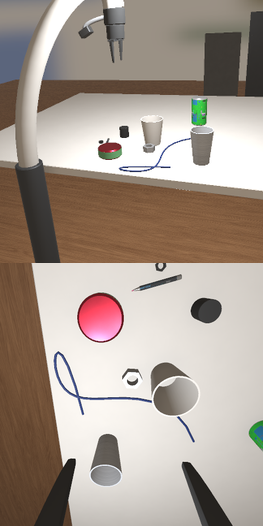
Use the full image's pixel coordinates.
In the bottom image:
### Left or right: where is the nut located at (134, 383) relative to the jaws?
Right.

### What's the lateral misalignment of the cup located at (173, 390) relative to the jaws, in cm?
Right: 11.8 cm.

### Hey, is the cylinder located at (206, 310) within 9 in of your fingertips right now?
No.

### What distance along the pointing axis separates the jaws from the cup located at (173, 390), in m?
0.297 m.

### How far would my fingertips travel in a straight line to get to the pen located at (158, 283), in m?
0.338 m.

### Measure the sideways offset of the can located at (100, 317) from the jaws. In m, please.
Left: 0.035 m.

